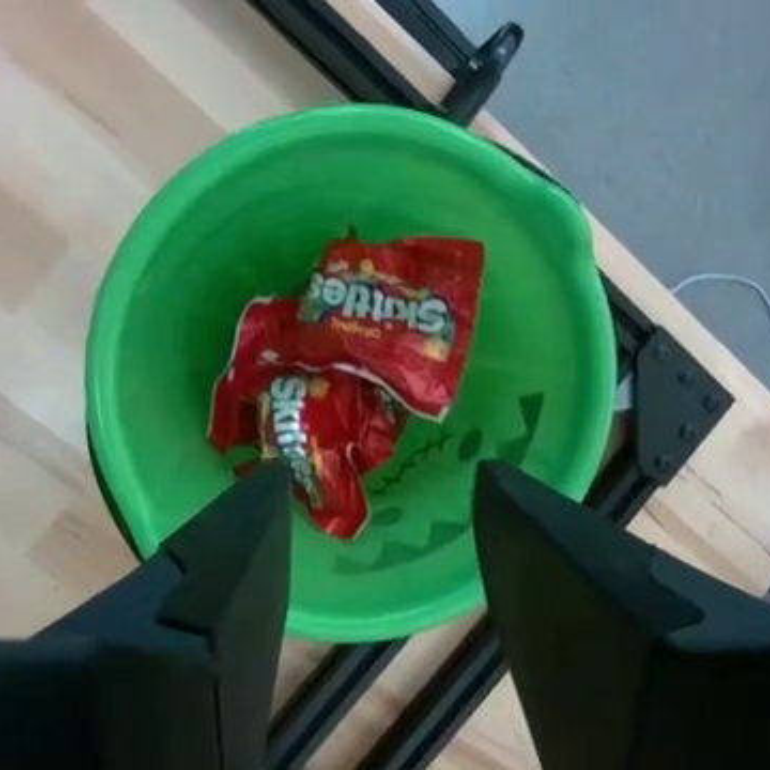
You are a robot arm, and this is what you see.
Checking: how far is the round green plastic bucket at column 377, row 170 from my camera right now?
23.9 centimetres
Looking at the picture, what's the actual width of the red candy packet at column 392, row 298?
6.5 centimetres
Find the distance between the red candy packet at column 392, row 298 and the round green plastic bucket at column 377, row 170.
4.9 centimetres
